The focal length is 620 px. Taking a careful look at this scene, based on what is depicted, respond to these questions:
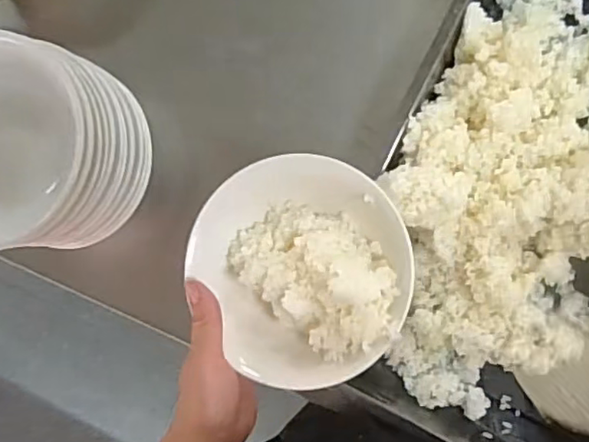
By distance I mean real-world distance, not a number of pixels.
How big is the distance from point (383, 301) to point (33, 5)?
1.737 ft

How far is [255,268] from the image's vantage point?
455mm

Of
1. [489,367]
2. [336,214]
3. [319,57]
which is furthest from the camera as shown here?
[319,57]

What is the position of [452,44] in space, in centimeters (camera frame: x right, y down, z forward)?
(13.6, -14.9, 52.9)

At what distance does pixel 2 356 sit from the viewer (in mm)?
1666

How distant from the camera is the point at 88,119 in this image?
0.522 metres

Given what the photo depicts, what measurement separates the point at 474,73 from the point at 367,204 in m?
0.168

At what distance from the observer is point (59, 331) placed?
5.187 feet

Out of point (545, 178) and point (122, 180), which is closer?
point (545, 178)

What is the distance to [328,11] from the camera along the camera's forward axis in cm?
61.5

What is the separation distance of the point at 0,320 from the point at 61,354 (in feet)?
0.647

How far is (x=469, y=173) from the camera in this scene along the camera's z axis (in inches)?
20.33

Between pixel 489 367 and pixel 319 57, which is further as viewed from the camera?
pixel 319 57

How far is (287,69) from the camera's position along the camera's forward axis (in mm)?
629

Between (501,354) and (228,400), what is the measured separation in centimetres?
24.1

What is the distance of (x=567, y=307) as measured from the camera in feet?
1.689

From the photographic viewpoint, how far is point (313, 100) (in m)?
0.621

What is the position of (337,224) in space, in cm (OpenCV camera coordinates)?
(3.5, 0.4, 47.4)

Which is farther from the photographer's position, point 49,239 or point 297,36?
point 297,36

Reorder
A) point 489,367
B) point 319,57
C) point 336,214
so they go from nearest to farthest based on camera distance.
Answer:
point 336,214 < point 489,367 < point 319,57

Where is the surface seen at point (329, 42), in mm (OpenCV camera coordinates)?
(37, -172, 616)

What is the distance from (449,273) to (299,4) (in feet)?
0.992

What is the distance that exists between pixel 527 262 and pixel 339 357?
0.195 meters
